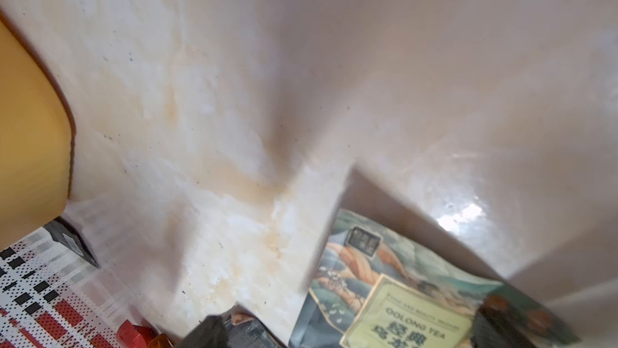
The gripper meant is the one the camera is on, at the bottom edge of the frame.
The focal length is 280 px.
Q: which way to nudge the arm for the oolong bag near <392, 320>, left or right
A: Right.
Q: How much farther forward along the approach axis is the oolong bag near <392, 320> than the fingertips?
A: 1.3 cm.
